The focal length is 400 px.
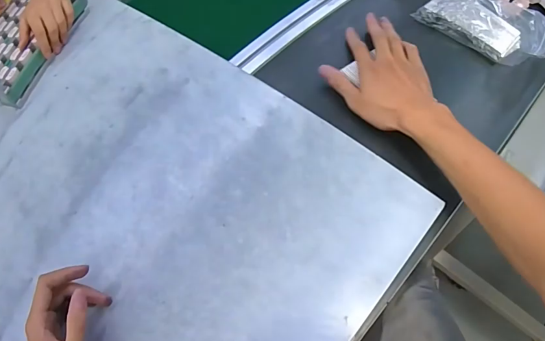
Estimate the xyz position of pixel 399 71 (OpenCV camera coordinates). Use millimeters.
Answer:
(136, -115, 426)

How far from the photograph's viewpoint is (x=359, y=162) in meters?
0.401

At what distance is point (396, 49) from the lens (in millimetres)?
456

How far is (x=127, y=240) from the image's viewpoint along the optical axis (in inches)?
15.69

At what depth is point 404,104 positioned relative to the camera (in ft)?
1.299

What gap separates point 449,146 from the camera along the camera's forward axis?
34.7 centimetres

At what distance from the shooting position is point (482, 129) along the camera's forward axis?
489 millimetres

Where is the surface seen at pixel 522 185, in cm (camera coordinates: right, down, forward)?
(21.3, 0.6, 29.5)

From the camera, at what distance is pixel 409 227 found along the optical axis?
14.44 inches

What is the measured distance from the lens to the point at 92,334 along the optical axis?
0.359 meters

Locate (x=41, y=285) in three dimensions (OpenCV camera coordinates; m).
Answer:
(-0.223, 0.089, 0.316)

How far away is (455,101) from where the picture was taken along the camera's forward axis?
0.511 metres
